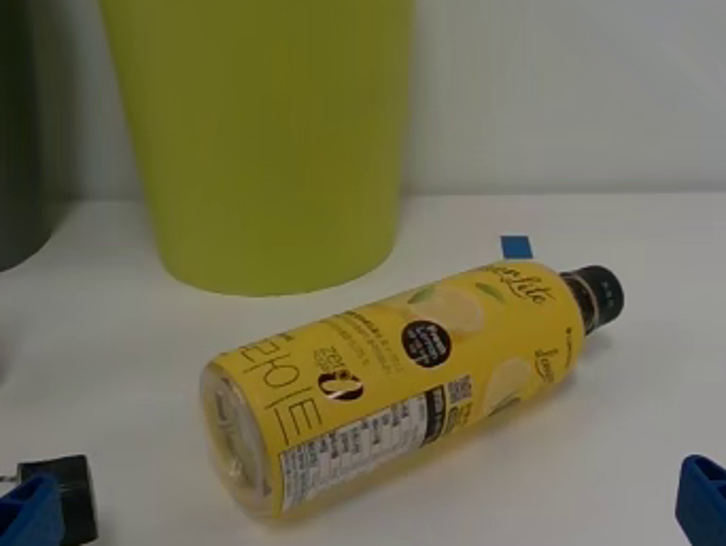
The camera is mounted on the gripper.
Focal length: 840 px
Any idea how wide the yellow lemon-label bottle is? Reply in plain English.
Answer:
Around 2.4 in across.
Estimate how far from the lens the yellow lemon-label bottle is. Reply in plain English.
Answer:
The depth is 11.5 in.
